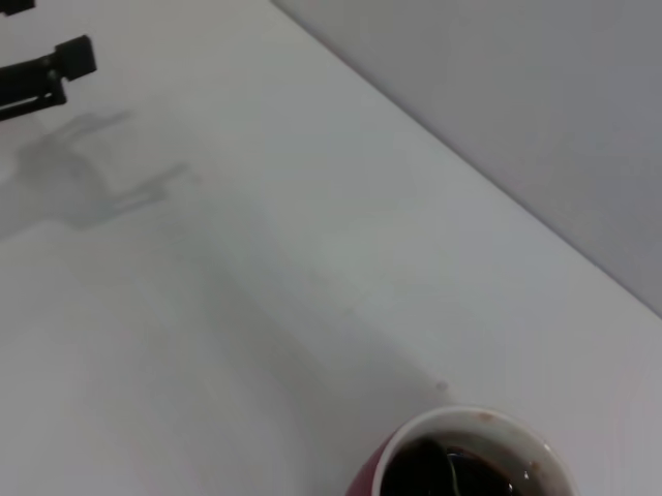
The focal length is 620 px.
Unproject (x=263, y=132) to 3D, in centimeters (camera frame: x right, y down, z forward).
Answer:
(-5.6, -8.7, 46.6)

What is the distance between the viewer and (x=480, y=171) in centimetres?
46.2

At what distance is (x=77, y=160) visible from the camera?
0.428 meters

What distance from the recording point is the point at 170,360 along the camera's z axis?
0.345 m

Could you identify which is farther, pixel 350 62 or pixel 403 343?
pixel 350 62

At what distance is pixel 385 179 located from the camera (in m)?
0.450

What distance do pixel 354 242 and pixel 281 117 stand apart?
0.129 m

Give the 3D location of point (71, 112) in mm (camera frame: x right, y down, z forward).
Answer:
(-192, -99, 457)

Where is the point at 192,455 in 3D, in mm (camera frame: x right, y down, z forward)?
(-72, 103, 314)

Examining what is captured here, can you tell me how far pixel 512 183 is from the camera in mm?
441

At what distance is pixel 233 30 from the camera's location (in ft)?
1.775

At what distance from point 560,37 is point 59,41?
15.01 inches

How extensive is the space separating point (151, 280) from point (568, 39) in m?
0.273

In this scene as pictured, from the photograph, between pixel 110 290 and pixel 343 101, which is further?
pixel 343 101

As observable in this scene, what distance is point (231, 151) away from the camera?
0.450m

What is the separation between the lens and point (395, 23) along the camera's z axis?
1.483 feet

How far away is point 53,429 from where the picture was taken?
31.5cm

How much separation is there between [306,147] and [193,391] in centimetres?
20.4

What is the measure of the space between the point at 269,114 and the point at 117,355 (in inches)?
8.74

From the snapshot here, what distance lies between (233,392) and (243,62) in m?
0.292

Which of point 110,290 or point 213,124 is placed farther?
point 213,124
